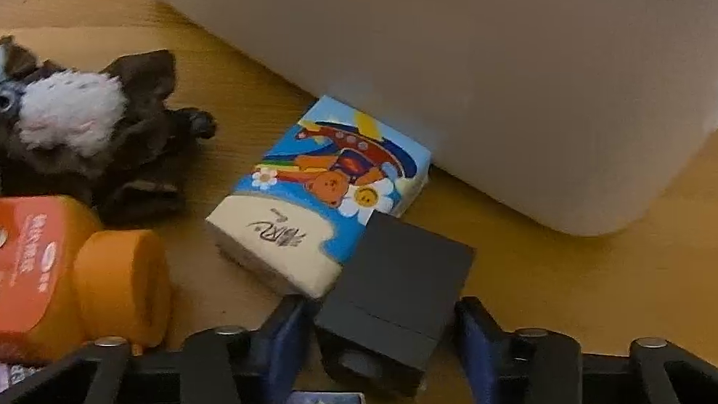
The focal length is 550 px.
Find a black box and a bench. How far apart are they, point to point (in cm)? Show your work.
Black box: pixel (397, 306), depth ≈ 12.6 cm
Bench: pixel (644, 292), depth ≈ 18.4 cm
Difference in the image plane ≈ 9.4 cm
Depth difference = 18.4 − 12.6 = 5.8 cm
Total distance = √(difference in the image plane² + depth difference²) = √(9.4² + 5.8²) = 11.0 cm
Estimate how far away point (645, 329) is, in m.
0.18
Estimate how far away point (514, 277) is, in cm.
18.6
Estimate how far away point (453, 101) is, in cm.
16.1
